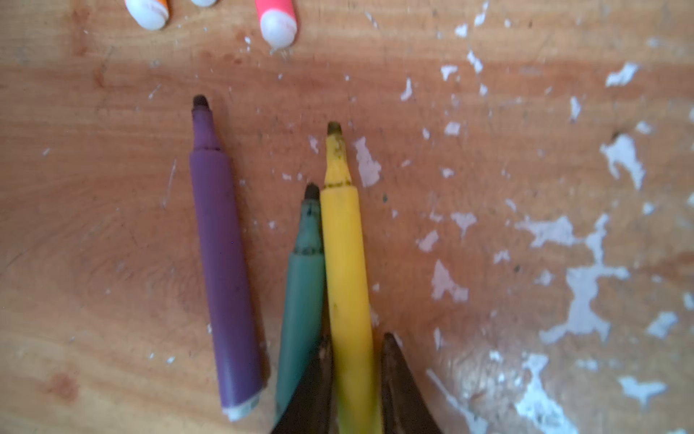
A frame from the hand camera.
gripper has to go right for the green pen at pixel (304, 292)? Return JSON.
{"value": false}
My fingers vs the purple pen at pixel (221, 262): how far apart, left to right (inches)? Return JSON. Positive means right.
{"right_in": -2.0}
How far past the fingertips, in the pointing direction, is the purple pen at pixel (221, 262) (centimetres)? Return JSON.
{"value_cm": 1.7}
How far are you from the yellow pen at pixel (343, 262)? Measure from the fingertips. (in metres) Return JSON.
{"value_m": 0.034}
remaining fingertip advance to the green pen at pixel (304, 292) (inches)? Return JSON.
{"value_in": 0.3}
